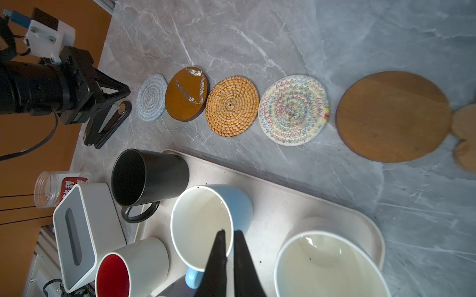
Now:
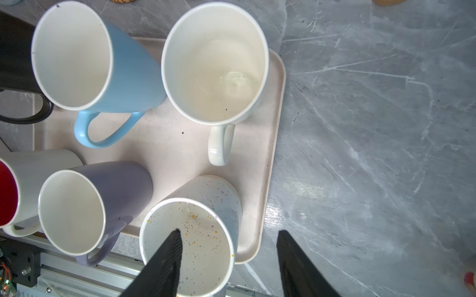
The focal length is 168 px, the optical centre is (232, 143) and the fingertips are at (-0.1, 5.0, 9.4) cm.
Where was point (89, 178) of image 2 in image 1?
out of view
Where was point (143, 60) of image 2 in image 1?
[241, 204]
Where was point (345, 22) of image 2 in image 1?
[463, 204]
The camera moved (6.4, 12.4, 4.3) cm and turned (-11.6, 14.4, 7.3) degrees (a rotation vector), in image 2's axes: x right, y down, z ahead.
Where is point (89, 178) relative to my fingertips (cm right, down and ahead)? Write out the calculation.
In image 1: out of view, so can't triangulate
Estimated depth ≈ 17.1 cm
Right of the camera ≈ -14.6 cm
Down from the camera ≈ 3.4 cm
Offset = (right, down, depth) - fingertips = (-14.6, 3.4, 17.1) - (-0.1, 5.0, 9.4) = (-14.5, -1.6, 7.7) cm
Is that point where the fingertips would close? no
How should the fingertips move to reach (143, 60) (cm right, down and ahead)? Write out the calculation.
In image 1: (241, 204)
Lens distortion: small, but non-square pixels can throw off triangulation
Estimated depth ≈ 17.9 cm
Right of the camera ≈ -9.5 cm
Down from the camera ≈ -8.3 cm
Offset = (right, down, depth) - fingertips = (-9.5, -8.3, 17.9) - (-0.1, 5.0, 9.4) = (-9.4, -13.3, 8.5) cm
Is that point where the fingertips would close? no
